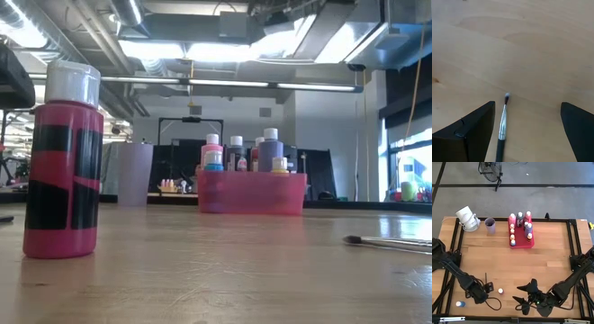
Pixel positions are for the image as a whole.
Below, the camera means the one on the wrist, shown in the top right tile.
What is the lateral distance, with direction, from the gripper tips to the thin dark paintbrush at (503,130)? 1.9 cm to the left, approximately.
